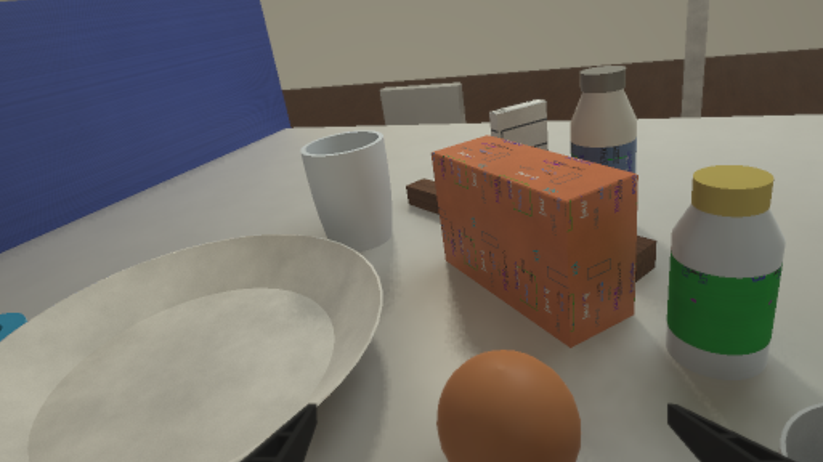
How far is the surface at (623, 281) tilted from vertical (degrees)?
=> 0°
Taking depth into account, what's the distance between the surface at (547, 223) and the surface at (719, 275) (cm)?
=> 7.8 cm
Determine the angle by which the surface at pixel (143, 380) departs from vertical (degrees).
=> 90°
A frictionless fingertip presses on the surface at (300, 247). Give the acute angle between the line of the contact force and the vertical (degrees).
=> 44°
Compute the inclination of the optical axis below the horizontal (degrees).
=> 25°
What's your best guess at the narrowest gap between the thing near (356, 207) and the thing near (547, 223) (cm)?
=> 6.2 cm
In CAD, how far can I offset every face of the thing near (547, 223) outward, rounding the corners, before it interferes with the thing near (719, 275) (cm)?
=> 2.2 cm
